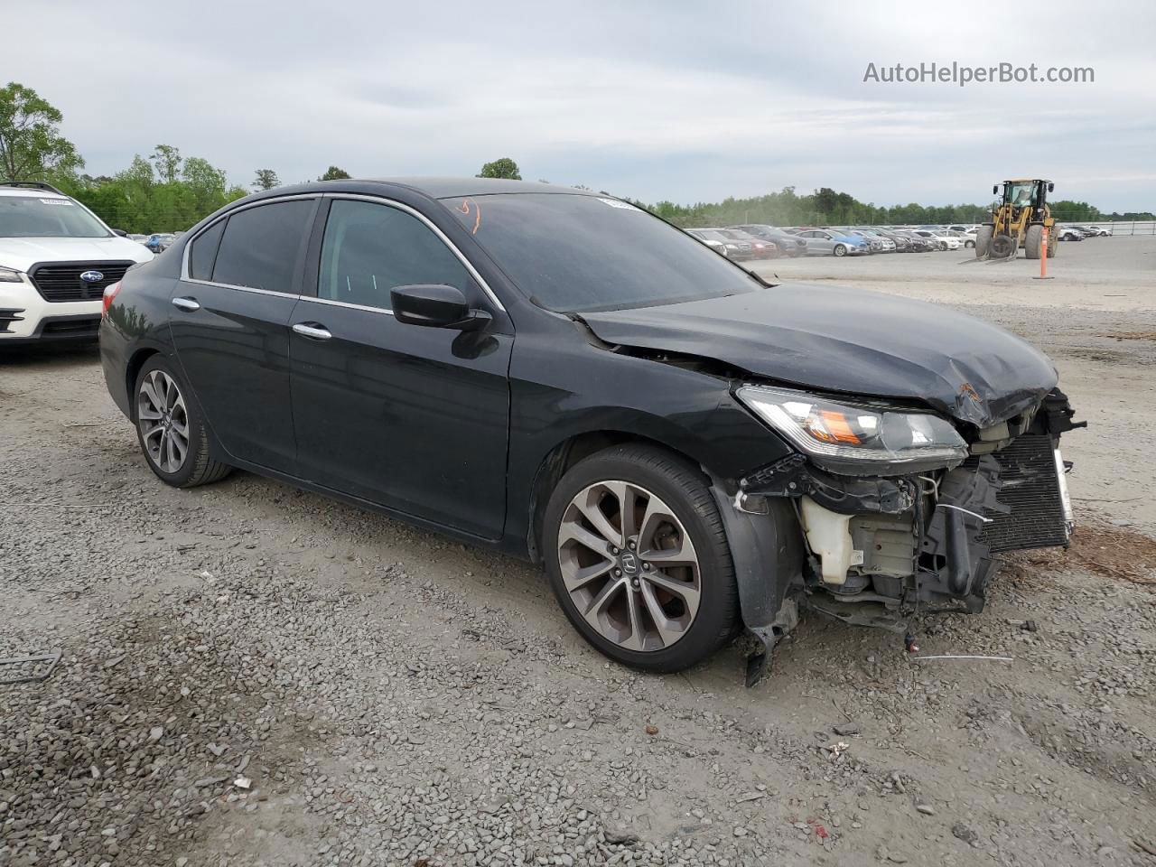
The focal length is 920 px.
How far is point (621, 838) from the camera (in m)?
2.361
